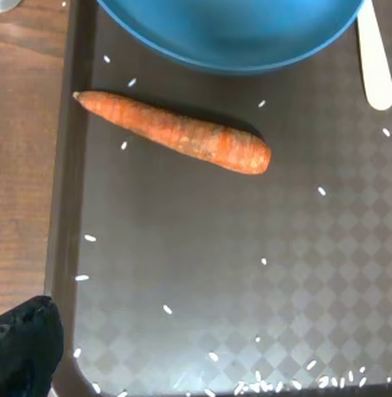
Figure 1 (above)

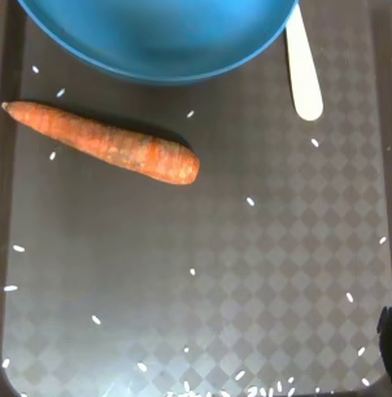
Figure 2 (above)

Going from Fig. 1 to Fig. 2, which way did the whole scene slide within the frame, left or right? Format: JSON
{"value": "left"}
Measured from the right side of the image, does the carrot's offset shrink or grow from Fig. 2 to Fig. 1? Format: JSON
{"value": "shrink"}
